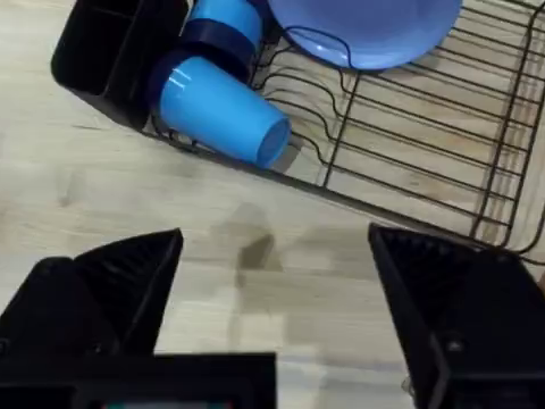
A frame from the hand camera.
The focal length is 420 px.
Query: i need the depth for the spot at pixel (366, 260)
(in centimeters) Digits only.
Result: 43.9
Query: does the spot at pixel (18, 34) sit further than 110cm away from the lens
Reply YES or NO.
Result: NO.
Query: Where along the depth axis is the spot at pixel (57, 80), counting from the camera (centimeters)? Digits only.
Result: 33.3
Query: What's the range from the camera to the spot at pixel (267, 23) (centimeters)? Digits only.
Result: 42.1
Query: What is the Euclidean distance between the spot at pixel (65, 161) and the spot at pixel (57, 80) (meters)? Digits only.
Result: 0.147
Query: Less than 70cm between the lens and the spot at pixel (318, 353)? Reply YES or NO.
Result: YES.
